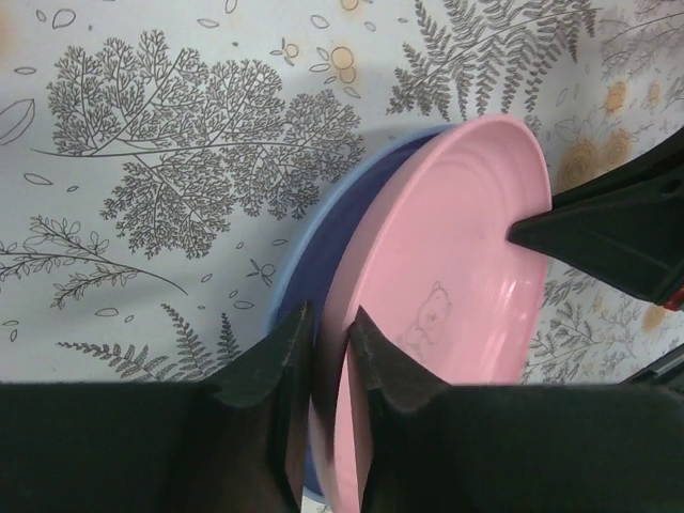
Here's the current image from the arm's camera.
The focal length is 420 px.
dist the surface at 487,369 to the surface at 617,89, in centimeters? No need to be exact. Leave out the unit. 21
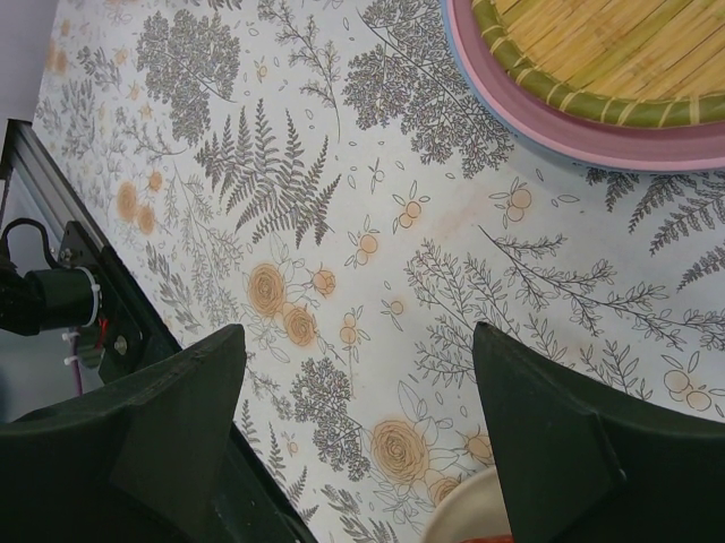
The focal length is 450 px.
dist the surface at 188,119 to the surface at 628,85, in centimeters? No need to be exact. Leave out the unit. 33
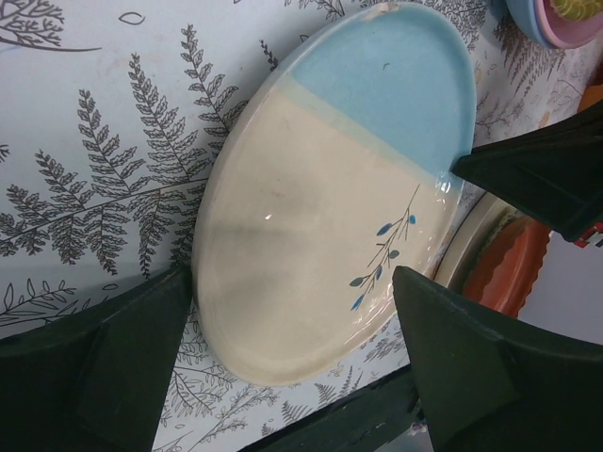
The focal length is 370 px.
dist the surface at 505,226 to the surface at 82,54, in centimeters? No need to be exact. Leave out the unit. 36
